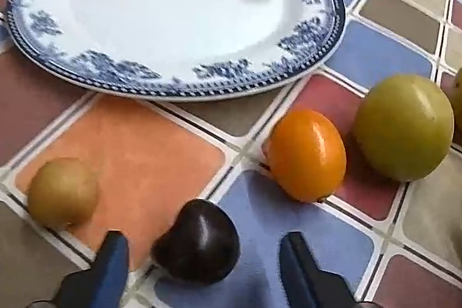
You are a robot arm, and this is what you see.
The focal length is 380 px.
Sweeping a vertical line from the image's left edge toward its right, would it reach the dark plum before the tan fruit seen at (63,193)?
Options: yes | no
no
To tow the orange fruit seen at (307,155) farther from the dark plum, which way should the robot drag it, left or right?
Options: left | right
right
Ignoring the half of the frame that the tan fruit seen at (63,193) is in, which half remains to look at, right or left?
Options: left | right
right
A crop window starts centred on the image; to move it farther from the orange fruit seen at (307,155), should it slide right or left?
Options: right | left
left
